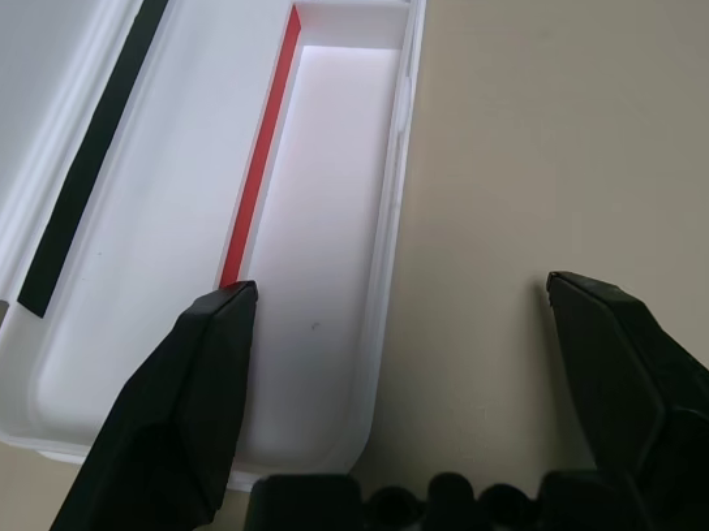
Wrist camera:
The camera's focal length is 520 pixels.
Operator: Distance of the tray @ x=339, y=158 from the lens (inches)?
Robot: Roughly 5.5 inches
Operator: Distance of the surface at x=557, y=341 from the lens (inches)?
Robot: Roughly 4.6 inches
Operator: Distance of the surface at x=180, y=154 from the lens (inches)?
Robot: Roughly 5.6 inches
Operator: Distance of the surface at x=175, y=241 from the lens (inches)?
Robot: Roughly 5.2 inches
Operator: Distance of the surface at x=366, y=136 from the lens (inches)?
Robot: Roughly 5.5 inches
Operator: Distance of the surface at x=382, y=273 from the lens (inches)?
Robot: Roughly 4.9 inches
